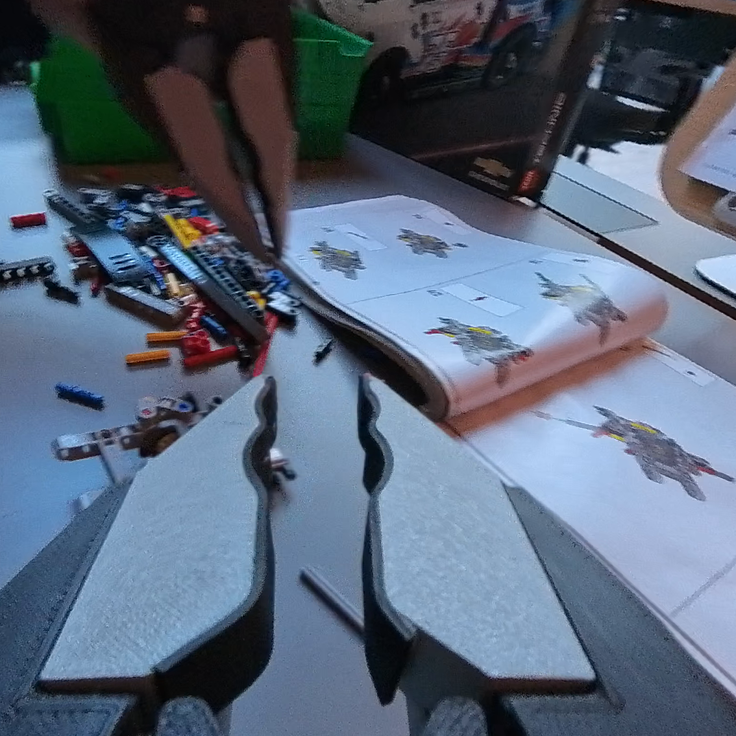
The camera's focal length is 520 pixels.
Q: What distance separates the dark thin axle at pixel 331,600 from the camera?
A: approximately 7.2 inches
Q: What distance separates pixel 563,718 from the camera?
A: approximately 2.3 inches
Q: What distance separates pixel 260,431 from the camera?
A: approximately 4.2 inches
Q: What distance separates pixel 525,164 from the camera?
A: approximately 21.4 inches
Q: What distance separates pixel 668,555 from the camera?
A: approximately 8.9 inches
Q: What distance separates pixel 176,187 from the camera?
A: approximately 17.7 inches
